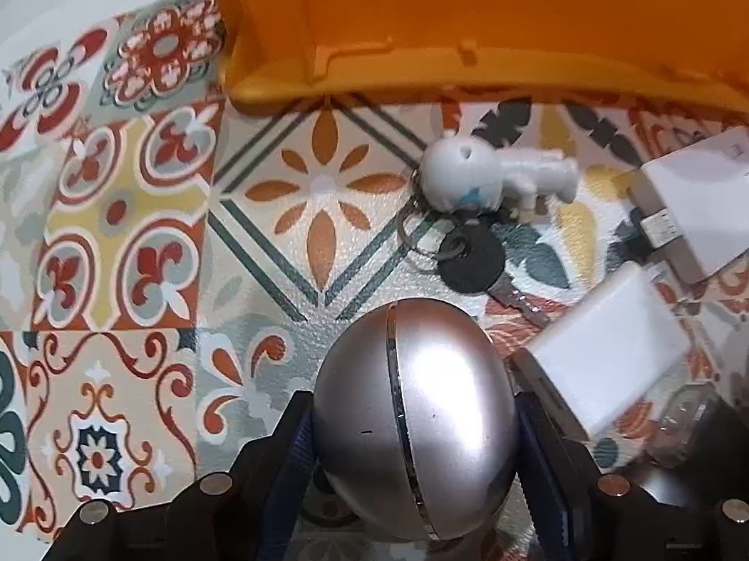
1. Is the silver ball-shaped gadget more than 0.9 inches wide? True or false?
True.
2. With the camera as the reference point, is the white flat hub closer or farther than the silver ball-shaped gadget?
Farther.
3. Getting the white plug adapter to the silver ball-shaped gadget means moving it which way on screen, right or left?
Left.
